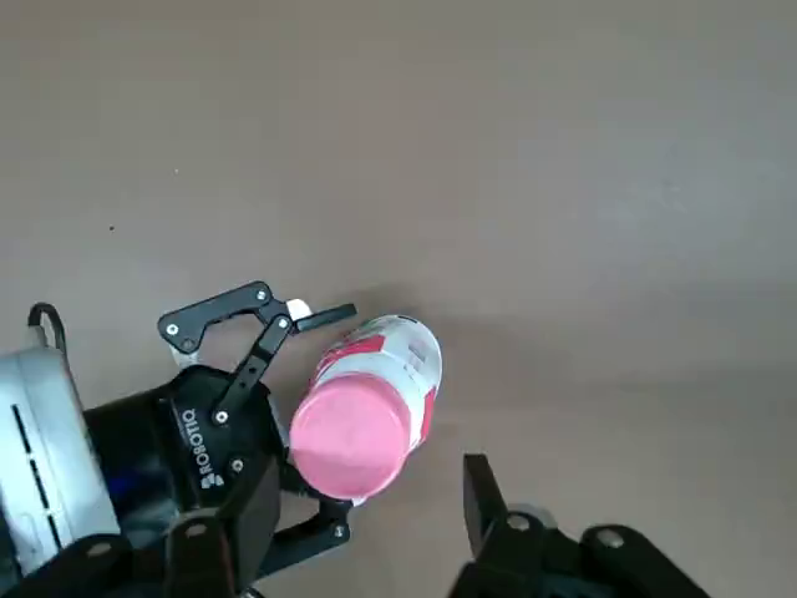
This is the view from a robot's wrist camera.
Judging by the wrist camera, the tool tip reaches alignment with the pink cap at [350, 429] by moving up.
